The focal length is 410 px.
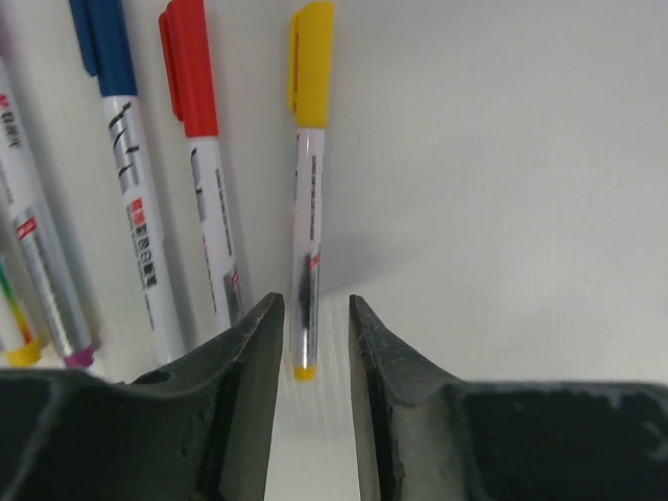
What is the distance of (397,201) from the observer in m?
0.170

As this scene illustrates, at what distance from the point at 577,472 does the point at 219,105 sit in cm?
14.1

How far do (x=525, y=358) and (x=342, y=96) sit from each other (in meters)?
0.164

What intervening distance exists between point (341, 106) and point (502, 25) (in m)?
0.079

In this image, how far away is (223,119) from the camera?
0.463 feet

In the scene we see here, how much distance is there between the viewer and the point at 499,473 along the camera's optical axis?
0.030 meters

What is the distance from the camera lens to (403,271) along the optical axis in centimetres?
17.9

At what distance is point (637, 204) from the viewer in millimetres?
217

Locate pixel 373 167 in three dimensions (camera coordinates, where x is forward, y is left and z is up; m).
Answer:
(0.163, -0.016, 0.034)

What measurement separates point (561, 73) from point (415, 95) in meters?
0.075

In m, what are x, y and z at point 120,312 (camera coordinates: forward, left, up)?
(0.144, 0.075, -0.021)

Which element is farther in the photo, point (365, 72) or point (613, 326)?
point (613, 326)

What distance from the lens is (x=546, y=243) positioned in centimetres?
20.2

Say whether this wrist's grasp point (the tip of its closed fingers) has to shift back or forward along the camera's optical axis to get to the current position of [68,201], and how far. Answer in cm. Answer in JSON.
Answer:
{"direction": "back", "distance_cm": 1.8}

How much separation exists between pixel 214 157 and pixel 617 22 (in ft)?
0.628

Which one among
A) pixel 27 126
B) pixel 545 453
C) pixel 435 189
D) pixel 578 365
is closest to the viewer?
pixel 545 453

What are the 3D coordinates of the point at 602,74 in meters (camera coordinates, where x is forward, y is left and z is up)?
(0.189, -0.127, 0.084)

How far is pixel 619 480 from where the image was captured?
0.030 meters

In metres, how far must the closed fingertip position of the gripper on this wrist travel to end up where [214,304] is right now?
0.045

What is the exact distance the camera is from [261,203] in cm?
15.2

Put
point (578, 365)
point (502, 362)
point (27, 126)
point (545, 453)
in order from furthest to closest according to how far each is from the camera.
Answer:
point (578, 365) → point (502, 362) → point (27, 126) → point (545, 453)

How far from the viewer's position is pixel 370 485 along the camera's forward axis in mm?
75

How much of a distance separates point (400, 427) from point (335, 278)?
0.398ft

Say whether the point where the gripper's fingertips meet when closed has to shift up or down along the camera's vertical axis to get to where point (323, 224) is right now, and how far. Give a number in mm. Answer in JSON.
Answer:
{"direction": "up", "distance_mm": 30}

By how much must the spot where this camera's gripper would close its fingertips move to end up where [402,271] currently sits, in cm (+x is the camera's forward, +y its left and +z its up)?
(3.0, -2.9, 1.1)

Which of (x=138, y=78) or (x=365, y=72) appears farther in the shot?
(x=365, y=72)

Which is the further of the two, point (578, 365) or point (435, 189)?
point (578, 365)
